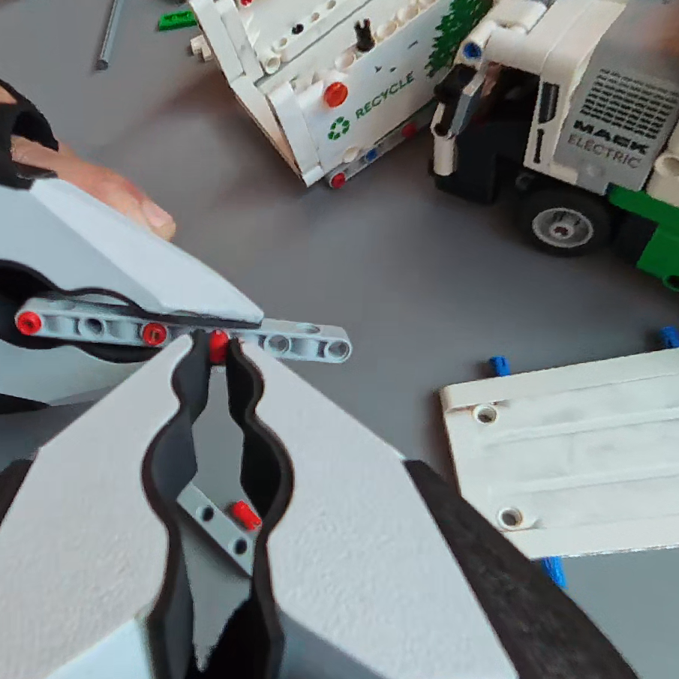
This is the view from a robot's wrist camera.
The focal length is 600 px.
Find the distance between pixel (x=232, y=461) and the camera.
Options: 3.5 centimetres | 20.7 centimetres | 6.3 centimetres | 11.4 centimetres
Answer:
20.7 centimetres
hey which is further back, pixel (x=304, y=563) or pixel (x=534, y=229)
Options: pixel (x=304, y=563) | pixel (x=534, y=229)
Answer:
pixel (x=534, y=229)
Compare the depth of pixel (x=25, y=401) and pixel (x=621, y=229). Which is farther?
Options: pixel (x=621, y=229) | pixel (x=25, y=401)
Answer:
pixel (x=621, y=229)
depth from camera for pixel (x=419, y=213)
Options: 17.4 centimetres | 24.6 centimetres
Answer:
24.6 centimetres
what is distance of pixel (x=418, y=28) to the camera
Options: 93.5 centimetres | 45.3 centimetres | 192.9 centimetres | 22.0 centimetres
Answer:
22.0 centimetres
